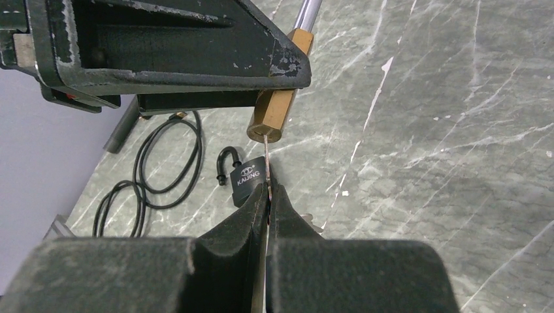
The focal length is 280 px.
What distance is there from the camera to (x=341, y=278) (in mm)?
30

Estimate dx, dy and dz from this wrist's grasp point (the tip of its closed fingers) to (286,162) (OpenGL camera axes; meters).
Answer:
(0.011, 0.010, -0.212)

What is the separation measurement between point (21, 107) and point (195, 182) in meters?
0.352

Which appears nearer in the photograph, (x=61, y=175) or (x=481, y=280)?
(x=481, y=280)

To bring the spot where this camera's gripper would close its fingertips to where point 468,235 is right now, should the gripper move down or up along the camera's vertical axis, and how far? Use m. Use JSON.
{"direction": "down", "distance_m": 0.052}

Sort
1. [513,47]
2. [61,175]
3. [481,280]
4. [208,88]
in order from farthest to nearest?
[61,175], [513,47], [481,280], [208,88]

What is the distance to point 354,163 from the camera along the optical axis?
1.041 ft

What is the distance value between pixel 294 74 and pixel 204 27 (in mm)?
37

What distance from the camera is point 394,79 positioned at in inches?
13.02

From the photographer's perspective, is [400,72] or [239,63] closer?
[239,63]

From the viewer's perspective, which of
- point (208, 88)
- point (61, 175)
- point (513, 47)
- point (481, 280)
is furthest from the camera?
point (61, 175)

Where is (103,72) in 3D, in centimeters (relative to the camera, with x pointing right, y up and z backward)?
(-5.0, 2.3, -7.9)

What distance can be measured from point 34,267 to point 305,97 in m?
0.369

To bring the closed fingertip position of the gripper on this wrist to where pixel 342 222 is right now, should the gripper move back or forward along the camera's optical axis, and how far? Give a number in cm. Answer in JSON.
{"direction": "forward", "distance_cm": 15.2}

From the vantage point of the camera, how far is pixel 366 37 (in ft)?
1.217

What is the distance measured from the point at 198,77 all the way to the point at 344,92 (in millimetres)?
286

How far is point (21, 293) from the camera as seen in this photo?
0.096 ft

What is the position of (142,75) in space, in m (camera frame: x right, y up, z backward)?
(-0.042, 0.024, -0.086)

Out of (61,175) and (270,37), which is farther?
(61,175)

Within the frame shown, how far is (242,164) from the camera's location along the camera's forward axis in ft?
1.184

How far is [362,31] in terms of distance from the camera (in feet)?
1.239

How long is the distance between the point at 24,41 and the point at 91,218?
55.2 centimetres

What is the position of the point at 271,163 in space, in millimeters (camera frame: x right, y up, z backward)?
(-14, -11, -372)

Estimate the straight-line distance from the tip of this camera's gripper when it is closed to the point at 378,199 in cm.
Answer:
17.9

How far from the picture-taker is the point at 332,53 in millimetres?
388

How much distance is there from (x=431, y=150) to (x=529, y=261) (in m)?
0.117

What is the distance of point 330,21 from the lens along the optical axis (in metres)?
0.411
